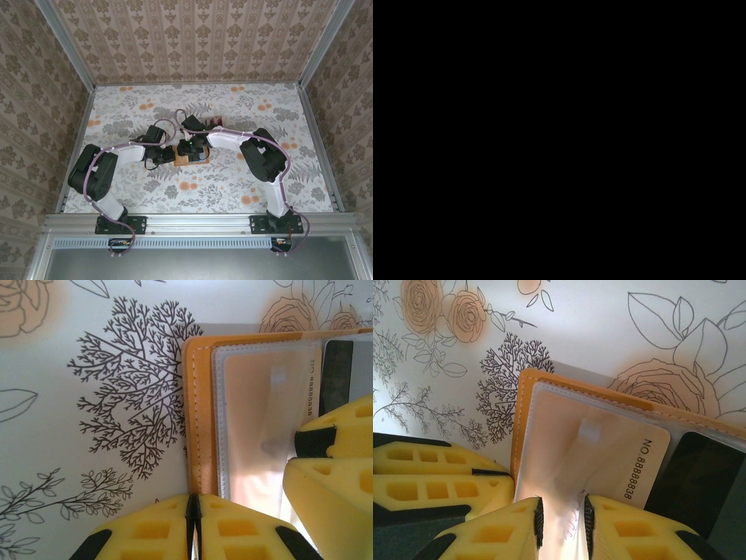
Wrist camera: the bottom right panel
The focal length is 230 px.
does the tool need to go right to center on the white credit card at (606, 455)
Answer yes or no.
Yes
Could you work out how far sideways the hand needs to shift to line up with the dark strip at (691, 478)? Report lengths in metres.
0.042 metres right
